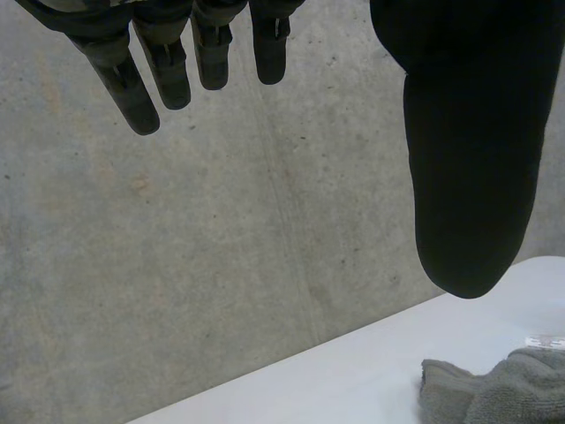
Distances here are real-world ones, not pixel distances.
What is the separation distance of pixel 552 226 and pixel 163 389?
3.391ft

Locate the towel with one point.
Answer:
(499,392)

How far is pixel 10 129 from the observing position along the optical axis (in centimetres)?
56.8

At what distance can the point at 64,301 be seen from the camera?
59.6cm

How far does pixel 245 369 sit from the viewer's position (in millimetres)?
691

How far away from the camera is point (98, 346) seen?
61.4 cm

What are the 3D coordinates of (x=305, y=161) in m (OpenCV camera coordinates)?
(0.046, -0.111, 0.716)

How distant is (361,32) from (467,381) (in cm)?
68.5

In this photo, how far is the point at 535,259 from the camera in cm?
89.0

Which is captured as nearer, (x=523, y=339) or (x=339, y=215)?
(x=523, y=339)

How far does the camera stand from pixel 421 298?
80.7 cm

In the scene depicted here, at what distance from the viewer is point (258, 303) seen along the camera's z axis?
2.280 ft

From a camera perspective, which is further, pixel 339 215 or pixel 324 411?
pixel 339 215

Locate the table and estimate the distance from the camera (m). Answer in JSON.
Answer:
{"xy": [353, 381], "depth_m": 0.599}

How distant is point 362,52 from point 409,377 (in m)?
0.65

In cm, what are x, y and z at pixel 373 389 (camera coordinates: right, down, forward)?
(14.9, 28.6, 56.6)

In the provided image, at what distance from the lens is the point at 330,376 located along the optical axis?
2.047 feet

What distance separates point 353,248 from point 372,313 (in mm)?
155
